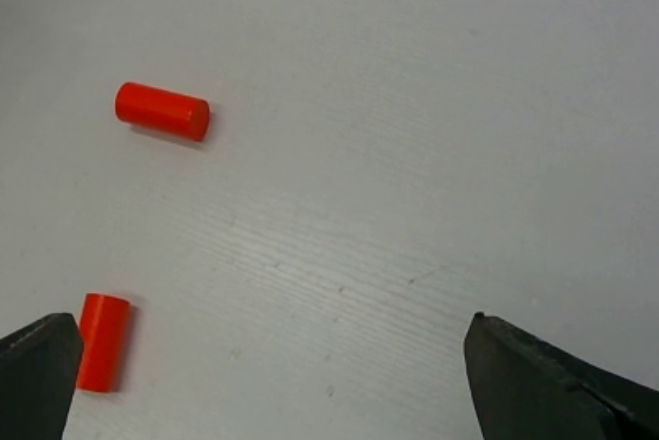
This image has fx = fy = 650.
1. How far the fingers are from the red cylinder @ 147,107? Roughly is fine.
10 in
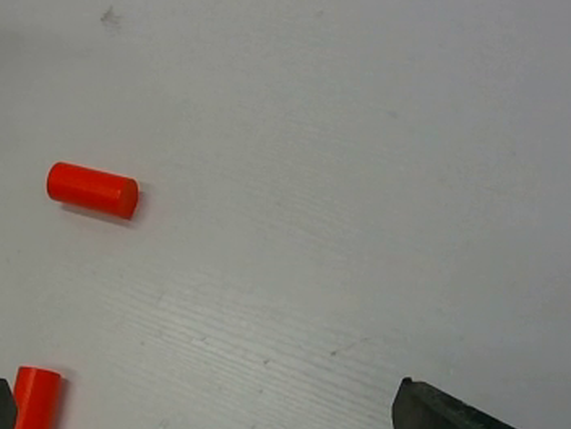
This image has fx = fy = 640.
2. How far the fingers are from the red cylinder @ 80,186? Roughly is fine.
10 in
